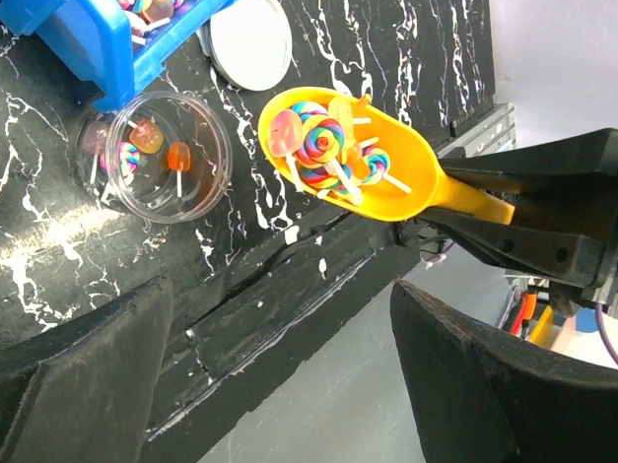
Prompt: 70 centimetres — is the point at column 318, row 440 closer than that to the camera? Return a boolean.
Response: true

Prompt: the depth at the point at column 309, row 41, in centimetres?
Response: 41.1 centimetres

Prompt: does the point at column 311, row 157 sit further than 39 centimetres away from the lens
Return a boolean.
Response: false

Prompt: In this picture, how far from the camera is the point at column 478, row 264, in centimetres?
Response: 75.4 centimetres

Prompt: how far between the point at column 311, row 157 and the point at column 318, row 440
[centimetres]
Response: 40.0 centimetres

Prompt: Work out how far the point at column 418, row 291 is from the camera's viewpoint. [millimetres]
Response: 129 millimetres

